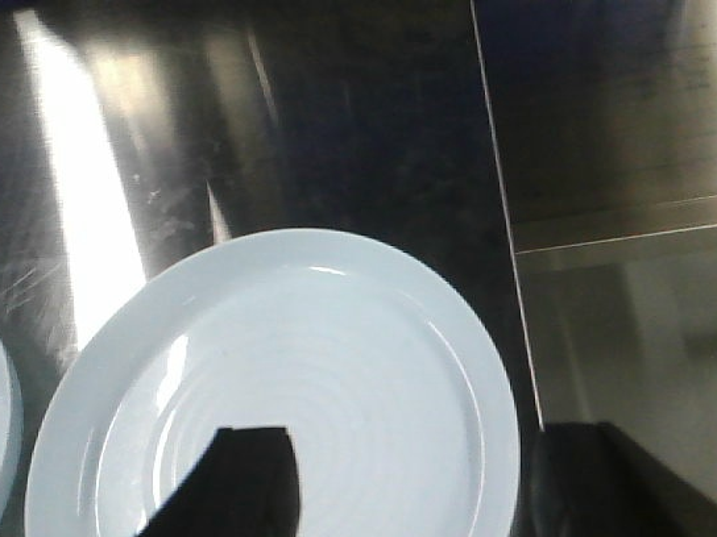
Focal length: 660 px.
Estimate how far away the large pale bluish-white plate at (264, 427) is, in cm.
25.7
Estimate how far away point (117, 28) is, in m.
0.406
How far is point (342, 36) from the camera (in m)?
0.372
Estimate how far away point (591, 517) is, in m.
0.087
